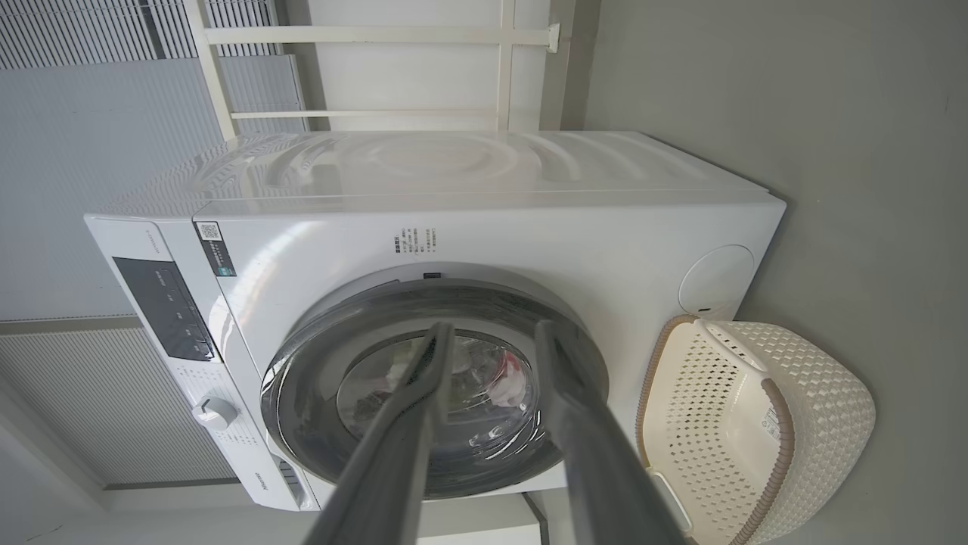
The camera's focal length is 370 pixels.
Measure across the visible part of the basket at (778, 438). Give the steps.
Actual size ~ 27.3 cm
Endpoints: (637, 424), (862, 447)
Size in the image = sqrt((862 - 637)**2 + (447 - 424)**2) = 226 px
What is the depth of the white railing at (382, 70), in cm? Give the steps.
Actual size ~ 80.7 cm
Endpoints: (202, 70), (510, 70)
Size in the image = 510 - 202 = 308 px
Depth = focal length * actual size / size in the image = 370 * 80.7 / 308 = 96.9 cm
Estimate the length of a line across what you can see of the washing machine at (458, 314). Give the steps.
Actual size ~ 76.2 cm
Endpoints: (146, 329), (739, 301)
Size in the image = sqrt((739 - 146)**2 + (329 - 301)**2) = 594 px
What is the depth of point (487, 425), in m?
0.631
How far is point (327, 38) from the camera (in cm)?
93.8
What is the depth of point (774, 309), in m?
0.477
